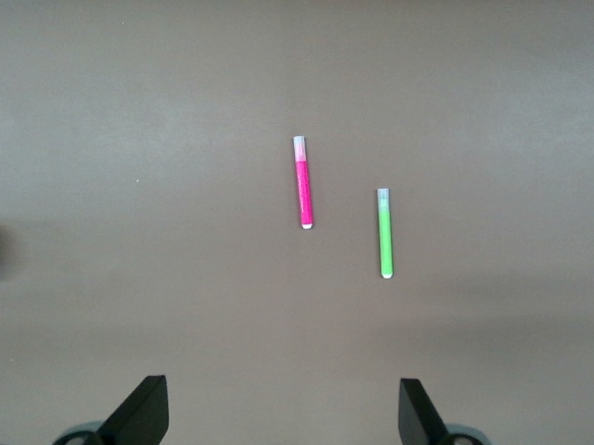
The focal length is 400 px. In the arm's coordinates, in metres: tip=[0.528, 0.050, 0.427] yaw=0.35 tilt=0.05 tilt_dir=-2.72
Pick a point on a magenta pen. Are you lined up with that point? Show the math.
Magenta pen: at (303, 182)
Going straight down, the gripper lands at: (318, 250)
Gap right in the picture ≈ -0.019 m
Gap up in the picture ≈ 0.102 m
Picture right, in the arm's axes = (cos(yaw), sin(yaw)) = (cos(0.35), sin(0.35)) = (0.939, 0.343)
Picture up, in the arm's axes = (-sin(yaw), cos(yaw)) = (-0.343, 0.939)
Move = gap right * picture right + gap up * picture up = -0.019 * (0.939, 0.343) + 0.102 * (-0.343, 0.939) = (-0.053, 0.089) m
Goal = tip + move = (0.528, 0.050) + (-0.053, 0.089) = (0.475, 0.139) m
Distance to move = sqrt((-0.053)^2 + 0.089^2) = 0.104 m
Lined up (within 0.02 m)? 0.104 >= 0.02, so no
